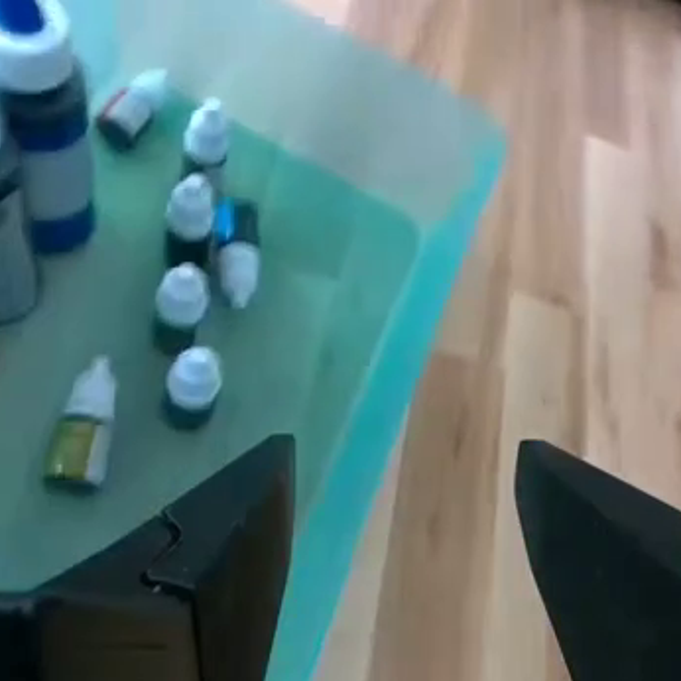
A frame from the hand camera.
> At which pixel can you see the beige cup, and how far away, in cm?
Not in view.
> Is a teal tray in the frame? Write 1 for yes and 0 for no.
1
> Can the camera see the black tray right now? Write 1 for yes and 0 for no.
0
